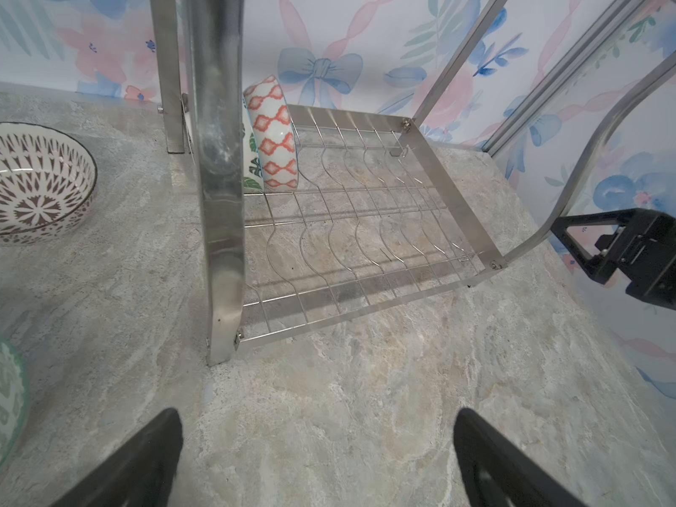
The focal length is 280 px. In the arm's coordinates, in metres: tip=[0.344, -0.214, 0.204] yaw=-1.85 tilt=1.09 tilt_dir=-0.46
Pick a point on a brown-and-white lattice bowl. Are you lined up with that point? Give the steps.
Brown-and-white lattice bowl: at (7, 176)
Going straight down, the gripper lands at: (246, 451)
Gap right in the picture: about -0.248 m
Gap up in the picture: about 0.200 m
Picture right, in the arm's axes = (cos(yaw), sin(yaw)) = (cos(-1.85), sin(-1.85)) = (-0.276, -0.961)
Picture up, in the arm's axes = (-sin(yaw), cos(yaw)) = (0.961, -0.276)
Move = gap right * picture right + gap up * picture up = -0.248 * (-0.276, -0.961) + 0.200 * (0.961, -0.276) = (0.261, 0.183) m
New position = tip + move = (0.344, -0.214) + (0.261, 0.183) = (0.605, -0.031) m
Distance to move = sqrt(0.261^2 + 0.183^2) = 0.319 m
Lined up (within 0.02 m)? 0.319 >= 0.02, so no
